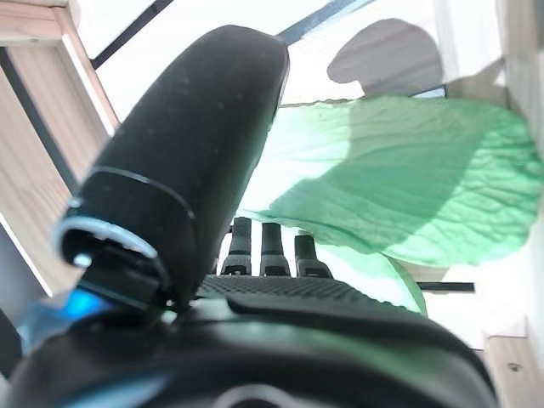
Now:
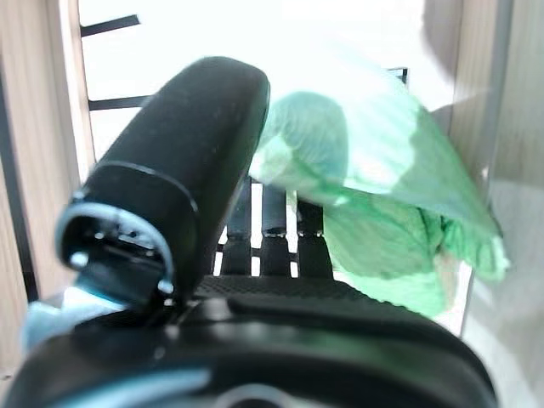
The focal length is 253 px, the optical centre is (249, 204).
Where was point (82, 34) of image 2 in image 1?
[96, 69]
